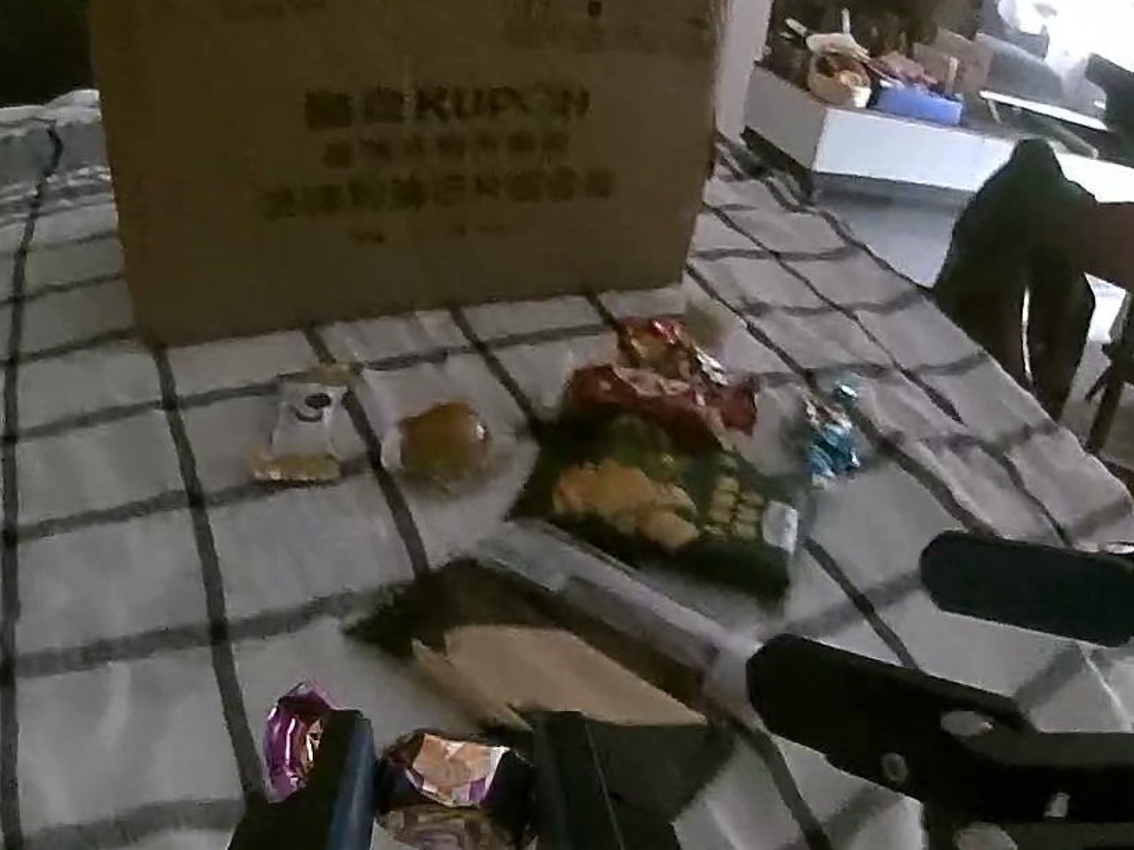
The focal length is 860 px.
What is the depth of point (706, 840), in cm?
18.3
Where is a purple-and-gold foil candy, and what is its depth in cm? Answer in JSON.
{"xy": [450, 796], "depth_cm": 11.8}
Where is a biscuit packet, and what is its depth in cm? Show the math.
Pixel: (628, 489)
Edge pixels: (540, 456), (797, 547)
Apparent size = √((797 − 540)² + (547 − 456)²) = 273 px
Physical size ≈ 8.6 cm
Depth = focal length × physical size ÷ apparent size = 860 × 8.6 ÷ 273 = 27.1 cm
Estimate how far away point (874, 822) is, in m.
0.184
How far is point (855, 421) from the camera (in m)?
0.300
